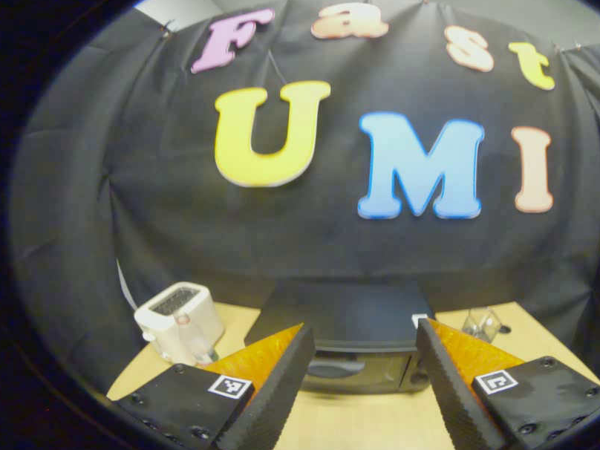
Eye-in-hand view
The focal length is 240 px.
Does pixel (x=465, y=282) or the oven located at (x=358, y=345) sit farther from the camera?
Pixel (x=465, y=282)
Quick check: how far is the toaster located at (x=178, y=320) from the oven located at (x=358, y=345)? A rough figure will do. Don't use digits.
Fourteen inches
Guess how far pixel (x=321, y=249) is from the lens. A rough figure will do. Don't use digits.
Twenty-seven inches
The toaster located at (x=178, y=320) — depth? A rough figure will do. Don't use digits.
Sixteen inches
How far away from the viewer does pixel (x=219, y=370) sit? A rough figure will do. Don't use digits.
Four inches
Taking depth into account, what's the distance between pixel (x=422, y=227) and pixel (x=447, y=105)? A rough figure will do. Don't use digits.
Seventeen inches
